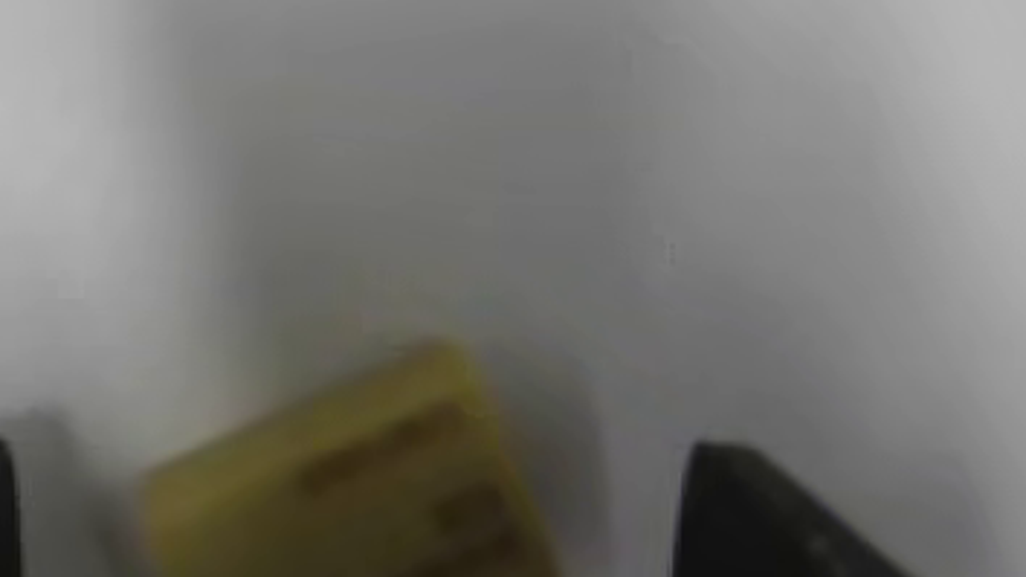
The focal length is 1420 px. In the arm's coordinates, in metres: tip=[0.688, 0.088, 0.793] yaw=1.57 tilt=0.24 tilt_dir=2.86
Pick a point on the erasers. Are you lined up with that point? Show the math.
Erasers: at (352, 526)
Going straight down, the gripper lands at: (337, 530)
Error right in the image ≈ 0.001 m
Error up in the image ≈ 0.001 m
Image right, in the arm's axes = (cos(yaw), sin(yaw)) = (cos(1.57), sin(1.57)) = (0.001, 1.000)
Image up, in the arm's axes = (-sin(yaw), cos(yaw)) = (-1.000, 0.001)
Move = error right · image right + error up · image up = 0.001 · (0.001, 1.000) + 0.001 · (-1.000, 0.001) = (-0.001, 0.001) m
Target = tip + move = (0.688, 0.088) + (-0.001, 0.001) = (0.687, 0.089) m
Length of the move = √((-0.001)² + 0.001²) = 0.001 m
Lined up (within 0.02 m)? 0.001 < 0.02, so yes
